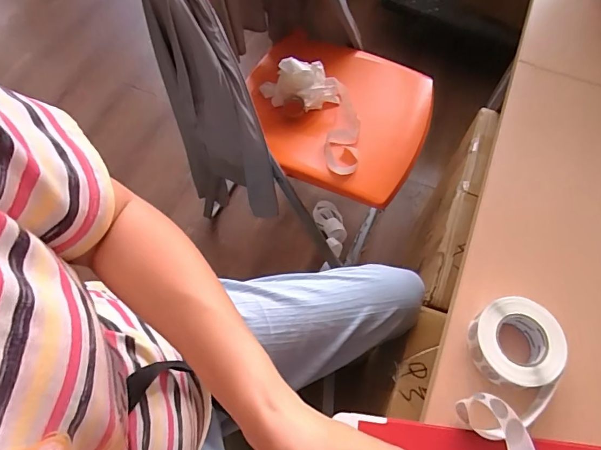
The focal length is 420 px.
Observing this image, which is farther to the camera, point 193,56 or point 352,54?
point 352,54

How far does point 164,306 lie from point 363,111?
0.73 meters

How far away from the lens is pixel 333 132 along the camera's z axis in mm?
851

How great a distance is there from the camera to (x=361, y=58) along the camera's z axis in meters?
0.95

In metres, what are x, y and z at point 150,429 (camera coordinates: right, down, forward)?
(-0.136, 0.187, 0.389)

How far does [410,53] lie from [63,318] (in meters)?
1.58

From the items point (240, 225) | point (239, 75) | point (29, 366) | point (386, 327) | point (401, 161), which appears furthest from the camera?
point (240, 225)

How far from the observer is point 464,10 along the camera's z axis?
4.574 feet

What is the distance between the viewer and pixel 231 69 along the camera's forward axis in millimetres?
646

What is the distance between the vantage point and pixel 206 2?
56.9 centimetres

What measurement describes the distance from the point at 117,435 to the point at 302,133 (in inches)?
26.87

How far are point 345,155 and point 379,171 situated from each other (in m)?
0.08

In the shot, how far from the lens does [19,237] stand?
23.3 cm

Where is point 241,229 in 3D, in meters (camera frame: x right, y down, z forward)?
(-0.180, 0.014, 1.306)

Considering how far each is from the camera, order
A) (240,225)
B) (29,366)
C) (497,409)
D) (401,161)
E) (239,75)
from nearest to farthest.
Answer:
(29,366)
(497,409)
(239,75)
(401,161)
(240,225)

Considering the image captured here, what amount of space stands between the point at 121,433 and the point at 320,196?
3.464 ft

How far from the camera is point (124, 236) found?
0.32 metres

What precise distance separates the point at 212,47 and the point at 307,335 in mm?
427

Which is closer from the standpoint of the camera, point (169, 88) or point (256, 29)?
point (169, 88)

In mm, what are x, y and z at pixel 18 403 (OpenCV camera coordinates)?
(-138, 88, 212)

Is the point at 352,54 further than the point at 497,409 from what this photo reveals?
Yes

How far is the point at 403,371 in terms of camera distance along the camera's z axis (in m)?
0.61

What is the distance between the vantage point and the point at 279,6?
94.3 cm
